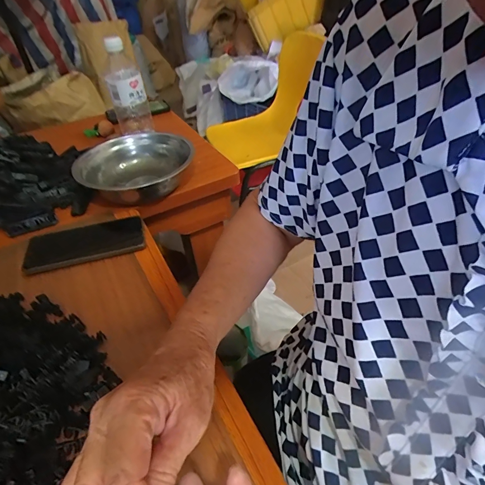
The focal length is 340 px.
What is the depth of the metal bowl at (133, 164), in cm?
62.7
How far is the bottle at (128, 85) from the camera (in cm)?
69.3
